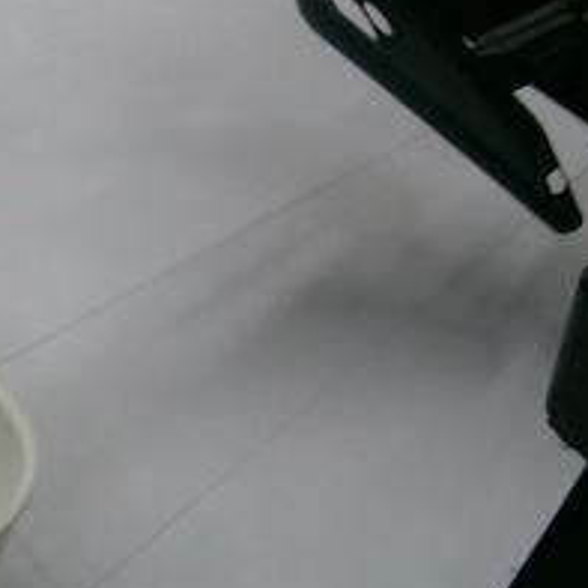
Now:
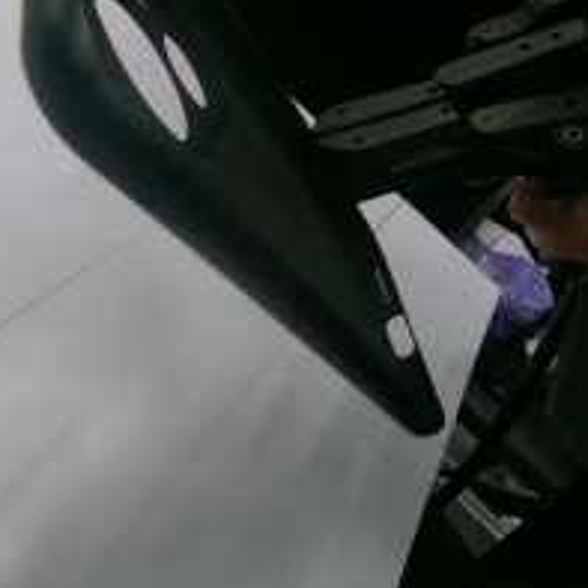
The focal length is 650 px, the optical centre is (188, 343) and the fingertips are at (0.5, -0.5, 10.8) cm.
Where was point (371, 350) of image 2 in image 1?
[530, 184]
